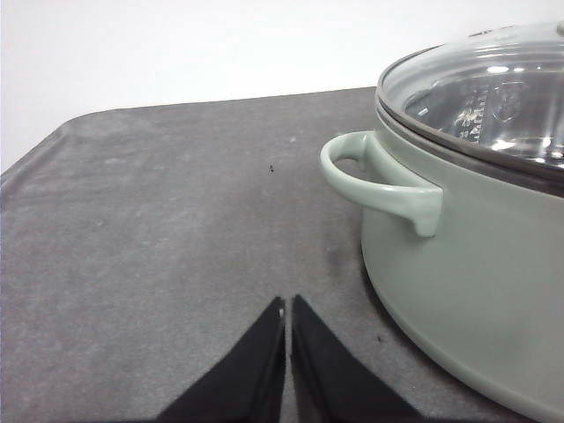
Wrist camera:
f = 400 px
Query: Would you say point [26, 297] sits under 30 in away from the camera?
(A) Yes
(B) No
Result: A
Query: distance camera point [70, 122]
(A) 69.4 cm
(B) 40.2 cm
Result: A
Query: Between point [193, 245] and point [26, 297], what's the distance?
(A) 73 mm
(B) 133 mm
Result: B
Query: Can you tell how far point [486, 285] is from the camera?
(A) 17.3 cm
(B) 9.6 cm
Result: A
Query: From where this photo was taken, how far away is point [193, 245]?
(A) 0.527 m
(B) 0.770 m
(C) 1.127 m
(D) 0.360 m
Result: D
